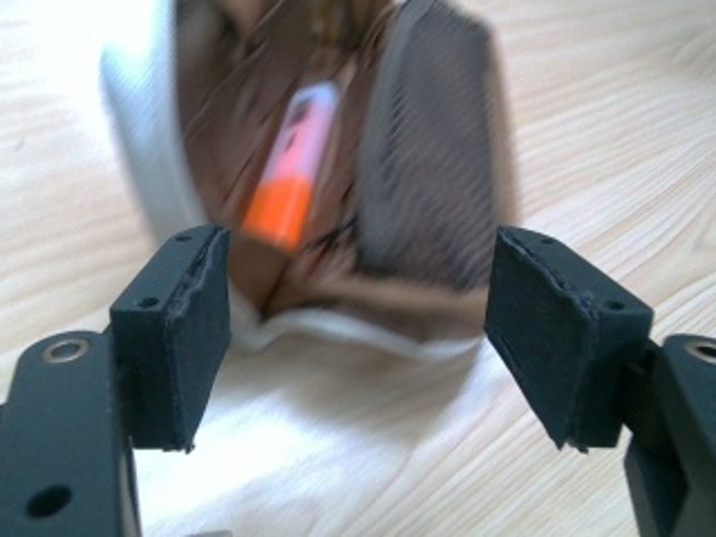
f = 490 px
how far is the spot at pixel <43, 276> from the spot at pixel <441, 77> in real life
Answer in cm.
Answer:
18.2
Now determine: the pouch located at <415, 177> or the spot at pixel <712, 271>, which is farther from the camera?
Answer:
spot at pixel <712, 271>
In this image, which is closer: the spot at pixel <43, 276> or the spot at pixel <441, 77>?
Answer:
spot at pixel <43, 276>
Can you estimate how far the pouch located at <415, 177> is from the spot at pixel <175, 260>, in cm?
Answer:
10.0
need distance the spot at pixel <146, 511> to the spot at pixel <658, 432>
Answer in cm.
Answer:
13.2
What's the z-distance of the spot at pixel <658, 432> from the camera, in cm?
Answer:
7.2
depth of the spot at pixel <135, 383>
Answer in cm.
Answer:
7.6
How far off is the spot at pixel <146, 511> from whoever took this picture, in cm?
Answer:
13.7
